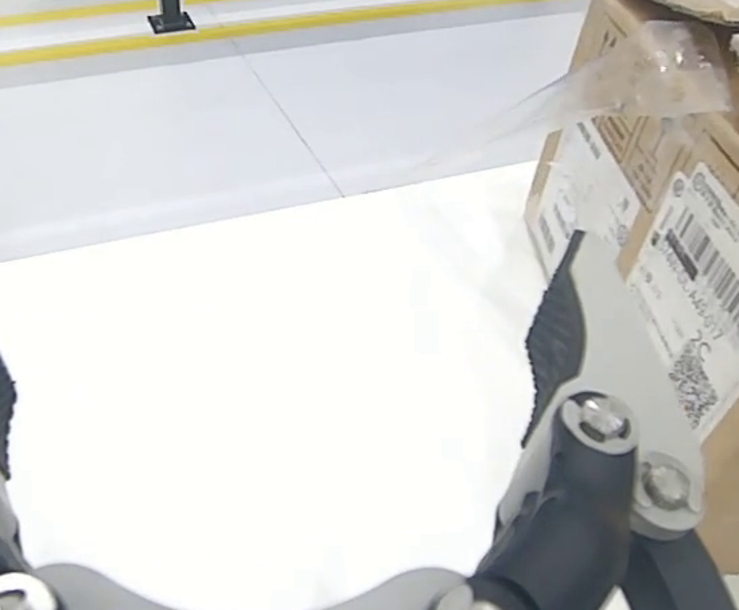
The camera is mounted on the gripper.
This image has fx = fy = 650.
[request] Between the spot at pixel column 407, row 410 and the spot at pixel column 552, row 43, which is nearer the lens?
[A] the spot at pixel column 552, row 43 [B] the spot at pixel column 407, row 410
[reply] [B]
[request] Is it the spot at pixel column 292, row 249 or the spot at pixel column 131, row 455 that's farther from the camera?
[A] the spot at pixel column 292, row 249 [B] the spot at pixel column 131, row 455
[reply] [A]
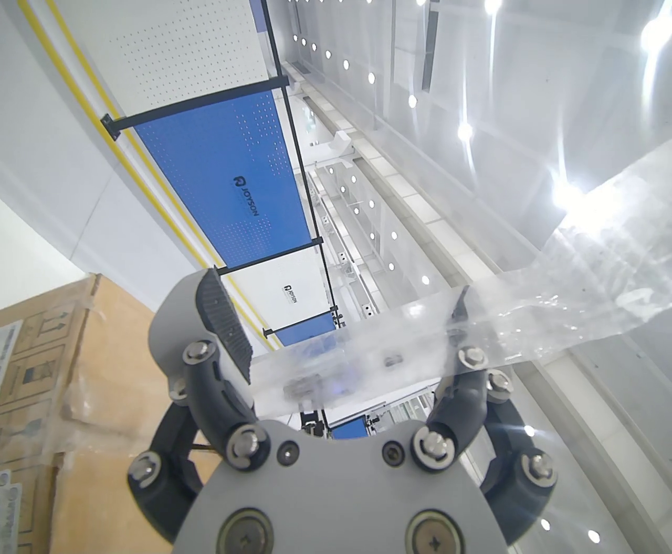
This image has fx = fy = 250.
[request] Between the spot at pixel column 478, row 389 and the spot at pixel column 110, row 412, which is nearer the lens?
[A] the spot at pixel column 478, row 389 [B] the spot at pixel column 110, row 412
[reply] [A]
[request] Is it the spot at pixel column 142, row 261 or the spot at pixel column 518, row 101 that's farther from the camera?
[A] the spot at pixel column 142, row 261 [B] the spot at pixel column 518, row 101
[reply] [B]
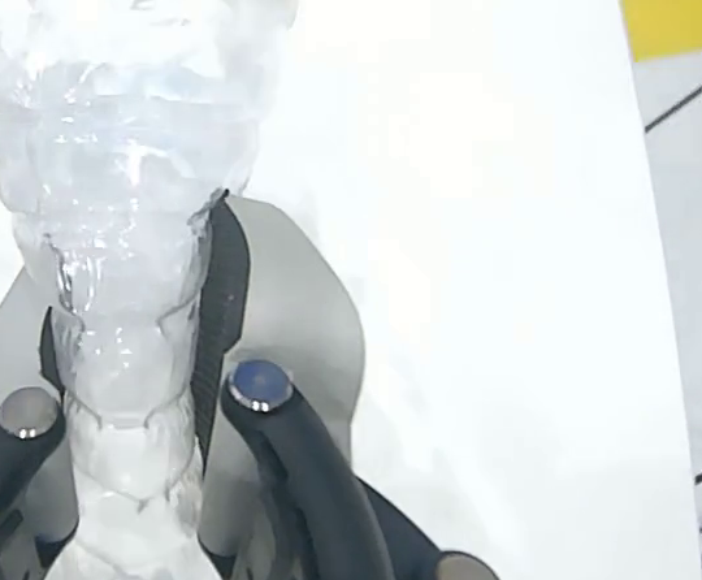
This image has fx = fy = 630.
[request] Between the spot at pixel column 206, row 69 and the spot at pixel column 430, row 252, which is nearer the lens?
[A] the spot at pixel column 430, row 252 [B] the spot at pixel column 206, row 69
[reply] [B]
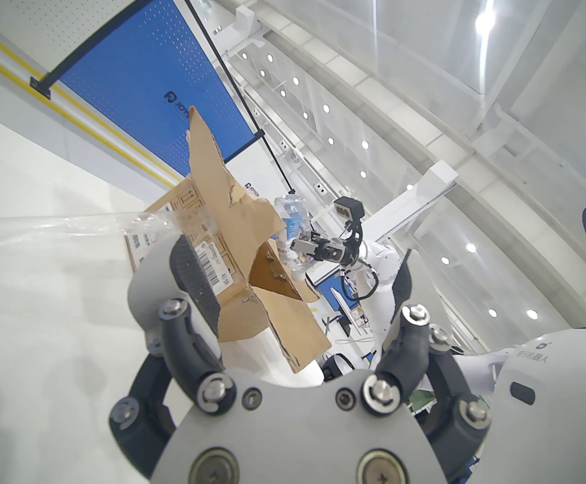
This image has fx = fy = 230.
[request] Between the spot at pixel column 508, row 234 and the box @ column 238, row 220, which is nearer the lens?
[A] the spot at pixel column 508, row 234 [B] the box @ column 238, row 220
[reply] [B]
